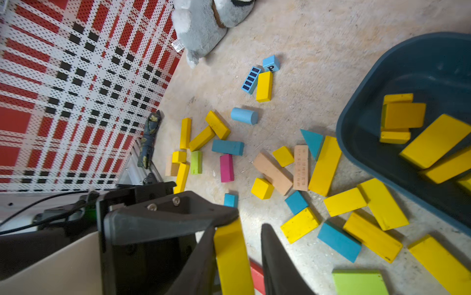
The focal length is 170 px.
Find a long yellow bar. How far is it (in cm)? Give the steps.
Location: (229, 242)
Opposite edges: (216, 261), (247, 255)
Span in the image = √((247 - 216)² + (261 - 255)²) = 32 px
Physical span ≈ 1.6 cm
Depth = focal length × physical span / span in the image = 170 × 1.6 / 32 = 8.5 cm
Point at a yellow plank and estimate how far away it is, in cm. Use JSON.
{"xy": [390, 216], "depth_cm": 21.8}
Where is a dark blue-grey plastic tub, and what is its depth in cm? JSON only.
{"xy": [424, 66], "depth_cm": 21.8}
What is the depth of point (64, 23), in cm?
44.7
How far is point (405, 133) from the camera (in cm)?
21.0
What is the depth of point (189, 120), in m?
0.52
